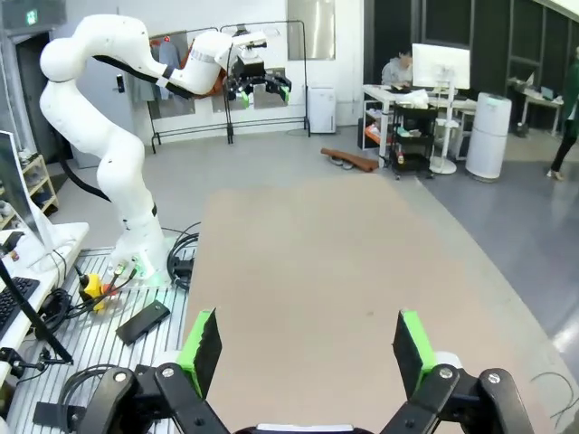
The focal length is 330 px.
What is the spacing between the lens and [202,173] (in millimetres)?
3283

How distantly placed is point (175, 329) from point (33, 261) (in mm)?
630

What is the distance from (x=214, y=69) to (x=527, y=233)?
2.578m

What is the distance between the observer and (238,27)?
348.3cm

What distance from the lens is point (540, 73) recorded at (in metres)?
4.001

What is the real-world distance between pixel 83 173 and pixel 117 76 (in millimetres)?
1263

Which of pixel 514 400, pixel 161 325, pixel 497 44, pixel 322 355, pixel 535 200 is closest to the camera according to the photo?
pixel 514 400

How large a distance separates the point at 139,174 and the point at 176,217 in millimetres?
1917

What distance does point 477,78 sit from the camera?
4.044m

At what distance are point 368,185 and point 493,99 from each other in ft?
7.851

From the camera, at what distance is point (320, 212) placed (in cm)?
91.0

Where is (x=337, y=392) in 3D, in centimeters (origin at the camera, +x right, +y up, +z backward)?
(7.3, -26.2, -46.6)

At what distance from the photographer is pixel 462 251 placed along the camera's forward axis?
207.1 cm

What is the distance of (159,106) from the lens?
12.500 feet

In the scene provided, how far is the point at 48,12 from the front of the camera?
2571mm

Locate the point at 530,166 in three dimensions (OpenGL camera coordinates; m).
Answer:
(2.958, 0.728, -3.264)

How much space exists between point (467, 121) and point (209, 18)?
3.257m

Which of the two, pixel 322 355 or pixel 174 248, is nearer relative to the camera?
pixel 322 355

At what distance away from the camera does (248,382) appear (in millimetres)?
487

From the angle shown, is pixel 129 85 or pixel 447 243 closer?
pixel 447 243

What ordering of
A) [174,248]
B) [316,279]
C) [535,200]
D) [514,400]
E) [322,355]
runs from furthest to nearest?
[535,200] → [174,248] → [316,279] → [322,355] → [514,400]

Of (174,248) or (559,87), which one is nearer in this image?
(174,248)

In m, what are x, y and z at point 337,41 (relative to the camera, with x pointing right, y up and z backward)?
(0.604, 2.394, -3.778)
